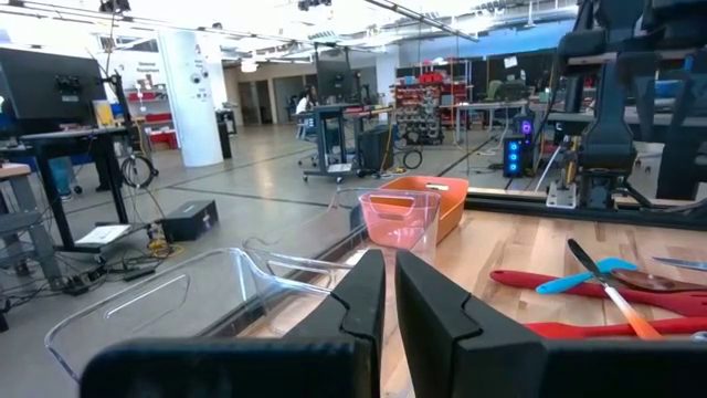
Without touching the camera, which way should the blade at pixel (681, 263) be moved sideways so that it's centred horizontally in the frame?
left
Is the hand placed to the left of the red spatula at pixel (686, 303)?
Yes
